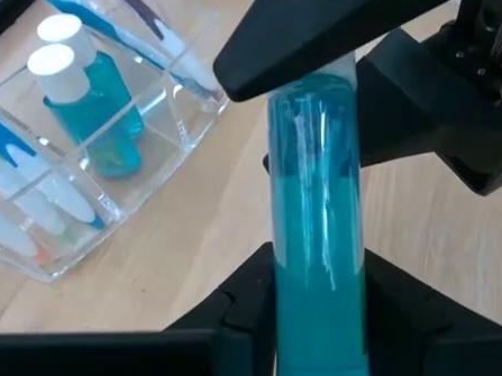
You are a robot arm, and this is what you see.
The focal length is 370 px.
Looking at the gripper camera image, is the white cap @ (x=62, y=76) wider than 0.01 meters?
yes
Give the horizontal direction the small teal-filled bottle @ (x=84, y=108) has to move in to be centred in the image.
right
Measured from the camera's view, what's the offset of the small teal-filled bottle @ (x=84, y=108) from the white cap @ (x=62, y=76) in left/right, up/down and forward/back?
right by 0.003 meters, then down by 0.012 meters, then forward by 0.017 meters
